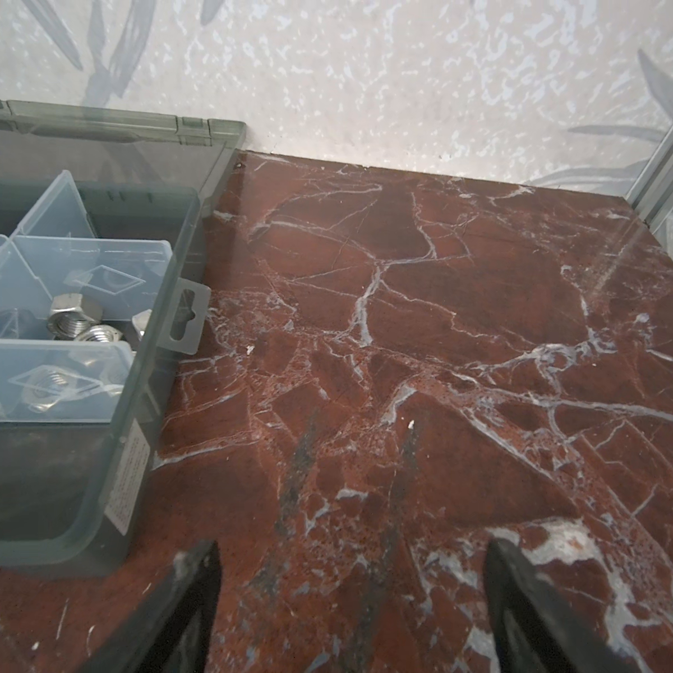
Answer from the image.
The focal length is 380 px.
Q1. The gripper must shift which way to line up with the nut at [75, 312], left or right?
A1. left

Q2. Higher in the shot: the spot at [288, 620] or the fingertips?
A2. the fingertips

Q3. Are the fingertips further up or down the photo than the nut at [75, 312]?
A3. down

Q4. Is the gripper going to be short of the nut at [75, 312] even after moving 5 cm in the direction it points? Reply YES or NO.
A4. YES

